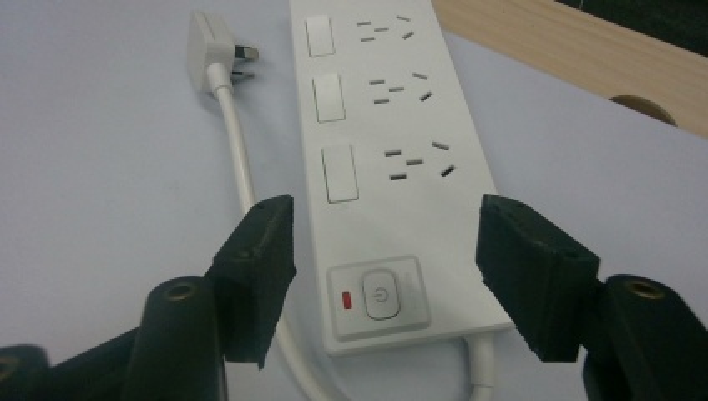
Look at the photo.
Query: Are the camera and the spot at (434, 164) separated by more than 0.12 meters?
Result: yes
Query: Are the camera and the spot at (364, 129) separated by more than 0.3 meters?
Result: no
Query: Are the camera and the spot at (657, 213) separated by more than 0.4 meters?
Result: no
